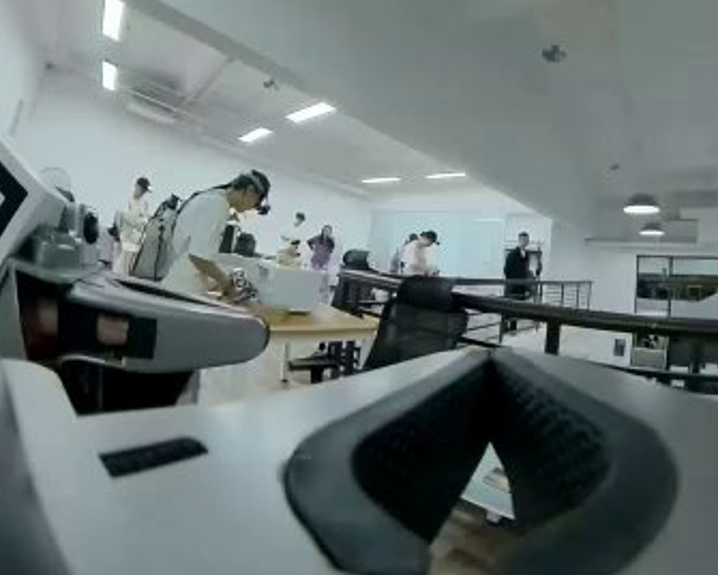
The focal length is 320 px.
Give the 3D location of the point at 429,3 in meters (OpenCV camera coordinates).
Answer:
(0.406, -2.397, 2.066)

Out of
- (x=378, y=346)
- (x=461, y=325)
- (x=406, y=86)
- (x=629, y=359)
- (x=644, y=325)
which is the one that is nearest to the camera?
(x=644, y=325)

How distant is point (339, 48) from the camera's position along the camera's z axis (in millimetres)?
1941

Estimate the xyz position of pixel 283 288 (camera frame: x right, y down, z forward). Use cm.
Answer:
(-42.3, 1.2, 196.5)

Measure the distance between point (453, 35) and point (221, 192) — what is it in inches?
94.49

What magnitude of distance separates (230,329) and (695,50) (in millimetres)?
3762

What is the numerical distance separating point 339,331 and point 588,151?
172.50 inches

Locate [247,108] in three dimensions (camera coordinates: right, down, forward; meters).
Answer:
(-2.042, -2.780, 5.090)

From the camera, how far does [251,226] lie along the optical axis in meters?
6.608

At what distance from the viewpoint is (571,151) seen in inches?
149.98

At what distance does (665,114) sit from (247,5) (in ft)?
14.432

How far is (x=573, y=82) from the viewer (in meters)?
2.455

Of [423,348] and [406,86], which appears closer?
[423,348]

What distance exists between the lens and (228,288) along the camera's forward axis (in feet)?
6.266

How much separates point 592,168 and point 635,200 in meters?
1.221

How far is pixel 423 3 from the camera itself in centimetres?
204.1

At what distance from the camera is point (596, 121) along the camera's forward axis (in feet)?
9.515

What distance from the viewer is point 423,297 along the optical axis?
5.531 ft

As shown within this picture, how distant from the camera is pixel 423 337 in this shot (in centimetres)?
162.3

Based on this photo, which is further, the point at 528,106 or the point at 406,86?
the point at 528,106

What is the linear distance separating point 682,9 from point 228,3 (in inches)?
135.10

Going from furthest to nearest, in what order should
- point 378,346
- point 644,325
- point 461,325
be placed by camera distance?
point 378,346 → point 461,325 → point 644,325
